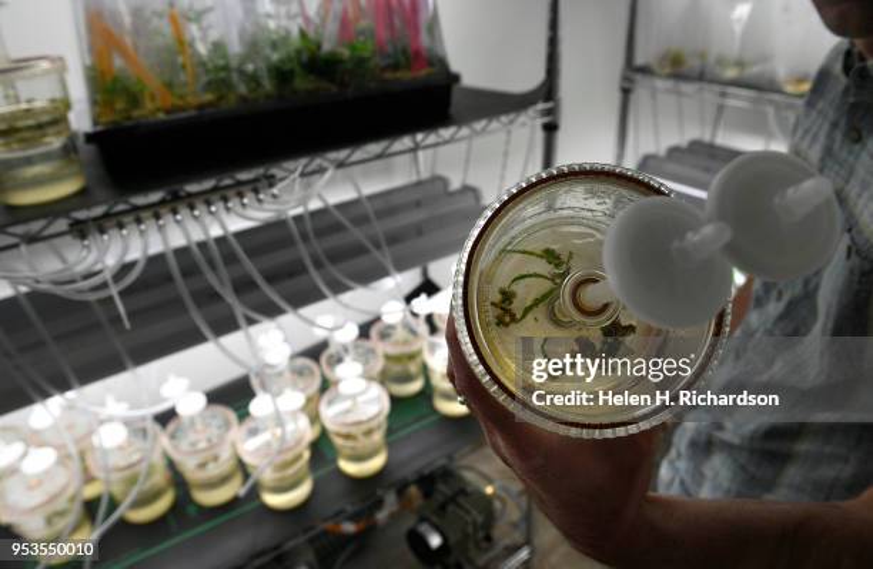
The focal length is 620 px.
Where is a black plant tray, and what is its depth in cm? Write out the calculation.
Location: (274, 126)
Edge pixels: (103, 154), (451, 97)
Size in the image = √((451 − 103)² + (154 − 97)²) = 353 px
Actual size ≈ 39.7 cm
Depth = focal length × actual size ÷ size in the image = 620 × 39.7 ÷ 353 = 69.7 cm
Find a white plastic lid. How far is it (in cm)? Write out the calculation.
Location: (353, 402)
Edge pixels: (318, 411), (387, 395)
Size in the image = √((387 − 318)² + (411 − 395)²) = 71 px
Actual size ≈ 10.6 cm
Depth = focal length × actual size ÷ size in the image = 620 × 10.6 ÷ 71 = 92.6 cm
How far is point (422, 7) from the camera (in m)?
0.771
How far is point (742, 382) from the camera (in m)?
0.767
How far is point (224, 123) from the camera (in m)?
0.670
